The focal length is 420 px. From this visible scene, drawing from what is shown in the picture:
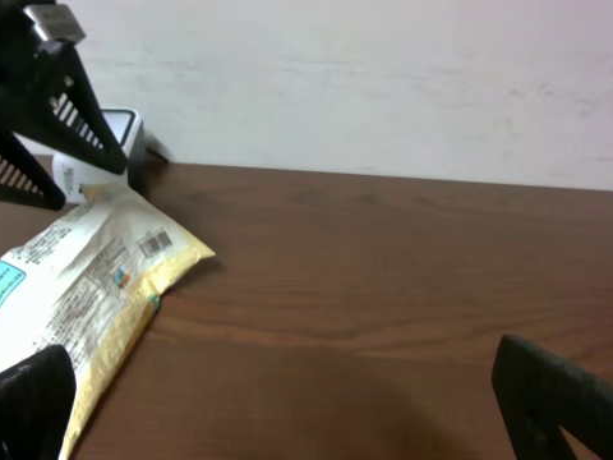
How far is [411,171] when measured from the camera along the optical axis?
0.612 metres

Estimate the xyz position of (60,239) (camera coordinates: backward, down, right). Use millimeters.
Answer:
(-277, 7, -172)

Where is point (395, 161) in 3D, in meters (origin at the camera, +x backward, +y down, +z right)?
(-0.605, -0.098, 0.126)

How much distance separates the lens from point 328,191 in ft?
1.841

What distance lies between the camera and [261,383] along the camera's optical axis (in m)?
0.288

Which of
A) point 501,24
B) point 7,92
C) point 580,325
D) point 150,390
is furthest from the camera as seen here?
point 501,24

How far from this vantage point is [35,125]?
198 millimetres

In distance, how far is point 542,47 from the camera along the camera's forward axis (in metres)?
0.527

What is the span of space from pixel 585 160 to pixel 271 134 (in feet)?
1.435

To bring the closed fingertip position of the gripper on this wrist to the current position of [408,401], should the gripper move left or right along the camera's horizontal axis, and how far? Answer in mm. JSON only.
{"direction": "right", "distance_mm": 76}

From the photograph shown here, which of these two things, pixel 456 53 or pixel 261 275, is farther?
pixel 456 53

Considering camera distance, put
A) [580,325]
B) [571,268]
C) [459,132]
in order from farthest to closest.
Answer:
[459,132], [571,268], [580,325]

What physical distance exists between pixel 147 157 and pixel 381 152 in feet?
1.133

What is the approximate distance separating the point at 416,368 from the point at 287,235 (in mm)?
201

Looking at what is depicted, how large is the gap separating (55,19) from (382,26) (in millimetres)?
385

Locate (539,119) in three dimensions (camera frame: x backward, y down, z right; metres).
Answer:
(-0.572, -0.147, 0.309)

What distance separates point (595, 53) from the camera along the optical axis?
1.738ft

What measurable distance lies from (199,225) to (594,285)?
404 mm

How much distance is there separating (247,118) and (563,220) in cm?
42.6

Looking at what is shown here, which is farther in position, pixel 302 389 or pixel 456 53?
pixel 456 53

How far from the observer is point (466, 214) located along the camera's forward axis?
528mm

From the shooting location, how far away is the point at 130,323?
0.302 m

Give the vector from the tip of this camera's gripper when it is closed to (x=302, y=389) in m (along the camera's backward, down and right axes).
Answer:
(-0.193, 0.076, 0.004)

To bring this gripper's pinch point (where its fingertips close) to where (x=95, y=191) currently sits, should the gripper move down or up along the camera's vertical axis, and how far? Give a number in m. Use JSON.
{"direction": "up", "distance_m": 0.067}

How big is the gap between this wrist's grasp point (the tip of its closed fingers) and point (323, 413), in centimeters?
19.9

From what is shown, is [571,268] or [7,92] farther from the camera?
[571,268]

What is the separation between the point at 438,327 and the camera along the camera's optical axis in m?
0.351
